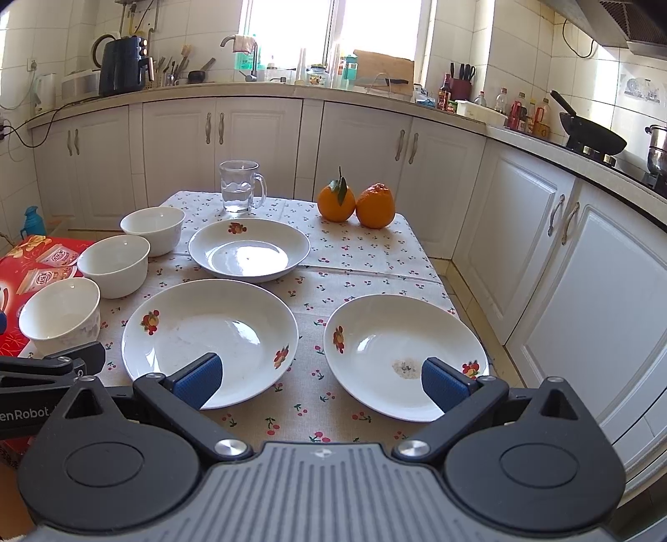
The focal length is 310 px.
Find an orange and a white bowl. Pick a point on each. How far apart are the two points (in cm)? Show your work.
Orange: pixel (376, 209), depth ≈ 59.8 cm
White bowl: pixel (116, 262), depth ≈ 37.6 cm
Difference across the image ≈ 41.8 cm
Depth difference = 59.8 - 37.6 = 22.2 cm
Straight-line distance = √(difference across the image² + depth difference²) = √(41.8² + 22.2²) = 47.3 cm
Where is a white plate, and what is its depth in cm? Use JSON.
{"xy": [237, 320], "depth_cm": 34.3}
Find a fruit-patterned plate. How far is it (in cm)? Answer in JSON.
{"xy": [255, 251], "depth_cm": 47.8}
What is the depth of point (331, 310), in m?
0.39
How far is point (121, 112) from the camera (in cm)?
105.9
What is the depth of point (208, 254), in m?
0.45
